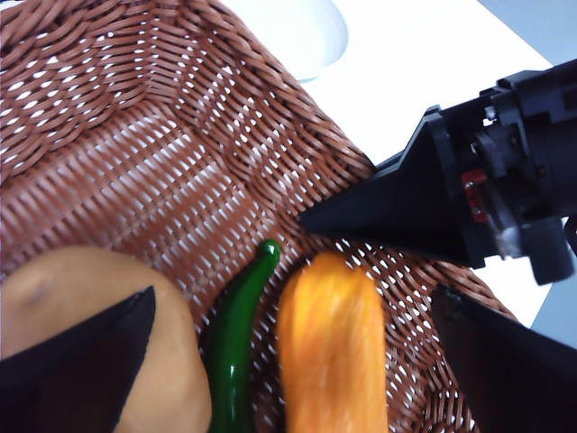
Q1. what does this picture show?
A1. a black robot gripper over a brown woven basket with tan, green and orange food-like items in it.

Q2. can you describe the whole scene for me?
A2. a brown woven basket sits on a white surface, holding a large rounded tan item, a slim green one that looks like a chili pepper, and a chunky orange one. a black robot gripper reaches in from the right, and dark blurry gripper parts show at the lower corners. part of a white dish is visible beyond the basket's rim.

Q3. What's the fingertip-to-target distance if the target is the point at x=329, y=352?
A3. Estimated at 8.6 centimetres.

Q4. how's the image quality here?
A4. bright but a bit soft and grainy

